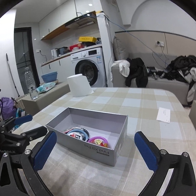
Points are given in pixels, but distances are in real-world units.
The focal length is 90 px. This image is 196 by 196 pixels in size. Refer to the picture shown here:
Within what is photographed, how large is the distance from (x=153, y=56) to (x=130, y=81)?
2.556 feet

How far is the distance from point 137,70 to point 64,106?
1.09m

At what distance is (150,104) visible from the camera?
34.0cm

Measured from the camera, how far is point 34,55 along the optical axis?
1830mm

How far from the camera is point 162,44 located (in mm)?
1206

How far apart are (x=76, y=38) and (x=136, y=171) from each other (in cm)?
248.2

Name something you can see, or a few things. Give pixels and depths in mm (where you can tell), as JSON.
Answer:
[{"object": "white paper slip", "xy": [163, 115], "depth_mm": 259}, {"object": "dark bead bracelet", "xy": [85, 131]}, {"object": "flower charm", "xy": [98, 141], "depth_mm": 187}]

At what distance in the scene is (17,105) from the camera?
2.764 ft

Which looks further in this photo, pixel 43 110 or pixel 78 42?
pixel 78 42

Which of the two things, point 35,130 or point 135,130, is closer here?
point 35,130

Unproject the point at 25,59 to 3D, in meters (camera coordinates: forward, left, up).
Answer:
(1.615, 1.768, 1.005)

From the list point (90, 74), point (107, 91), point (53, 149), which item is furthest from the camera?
point (90, 74)

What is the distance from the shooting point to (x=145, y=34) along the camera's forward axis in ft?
4.21

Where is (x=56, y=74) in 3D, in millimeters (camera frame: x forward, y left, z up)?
(790, 389, 225)

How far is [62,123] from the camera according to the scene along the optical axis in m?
0.26

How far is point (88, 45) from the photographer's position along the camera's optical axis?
4.799 feet

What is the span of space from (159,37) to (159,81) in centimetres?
105.1

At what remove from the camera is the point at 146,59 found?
54.08 inches
